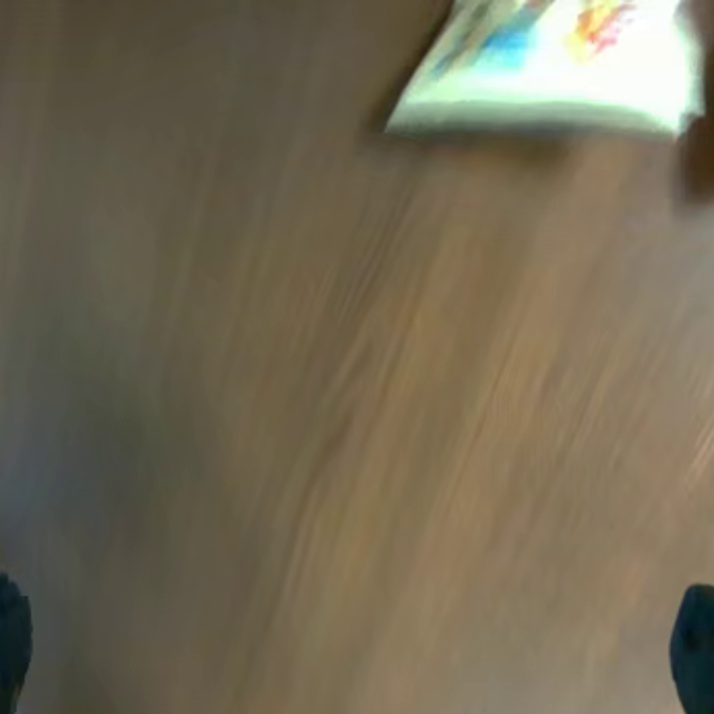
Question: What translation, sideways and vertical only, points the jaws at the small crinkled packet at (x=541, y=63) in centimetres?
Answer: right by 8.1, up by 7.2

Question: how far ahead along the gripper direction is the small crinkled packet at (x=541, y=63)
Answer in centimetres. Leave out the unit.
Answer: 24.3

